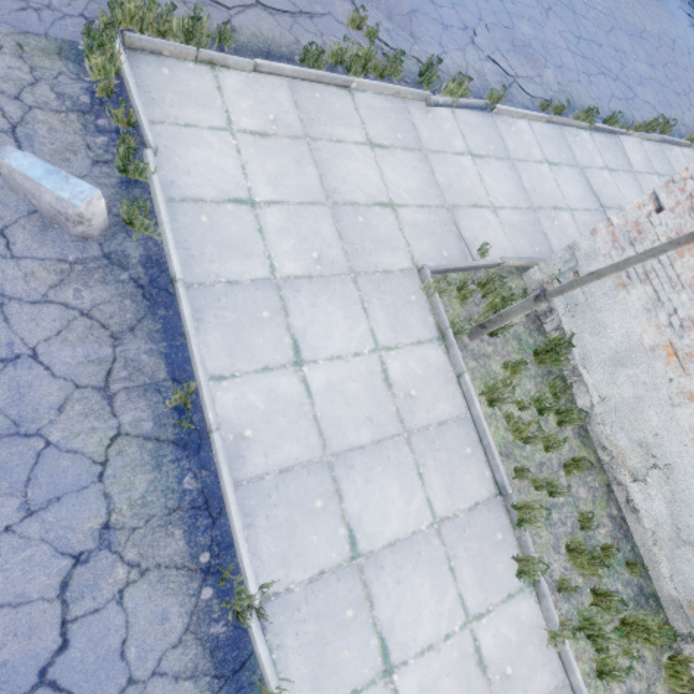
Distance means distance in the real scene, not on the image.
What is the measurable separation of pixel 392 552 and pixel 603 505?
11.0ft

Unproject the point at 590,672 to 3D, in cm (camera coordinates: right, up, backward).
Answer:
(273, -365, -515)

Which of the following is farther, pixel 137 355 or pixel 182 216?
pixel 182 216

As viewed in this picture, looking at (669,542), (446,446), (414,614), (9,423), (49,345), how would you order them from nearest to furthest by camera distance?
(9,423), (49,345), (414,614), (446,446), (669,542)

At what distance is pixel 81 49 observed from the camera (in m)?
5.18

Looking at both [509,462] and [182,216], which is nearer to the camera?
[182,216]

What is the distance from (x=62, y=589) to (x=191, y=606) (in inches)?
36.9

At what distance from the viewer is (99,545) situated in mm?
3656

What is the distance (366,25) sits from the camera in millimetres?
7429

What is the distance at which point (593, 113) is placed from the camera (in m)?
9.88

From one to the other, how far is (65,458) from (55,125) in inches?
129

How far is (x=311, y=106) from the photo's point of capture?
6446mm

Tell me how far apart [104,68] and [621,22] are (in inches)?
581

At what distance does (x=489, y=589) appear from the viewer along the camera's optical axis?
16.3ft

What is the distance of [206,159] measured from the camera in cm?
538

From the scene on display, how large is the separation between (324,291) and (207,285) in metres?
1.32

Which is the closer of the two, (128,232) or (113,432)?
(113,432)

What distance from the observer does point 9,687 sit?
10.4 ft

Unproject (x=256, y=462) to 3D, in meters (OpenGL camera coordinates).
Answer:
(-0.84, -1.08, -4.39)

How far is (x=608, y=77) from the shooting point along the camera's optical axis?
11.5m

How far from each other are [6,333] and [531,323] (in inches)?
246

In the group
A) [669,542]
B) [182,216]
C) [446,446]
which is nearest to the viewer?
[182,216]

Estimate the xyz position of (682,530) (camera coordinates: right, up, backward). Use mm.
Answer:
(4141, -2262, -5650)
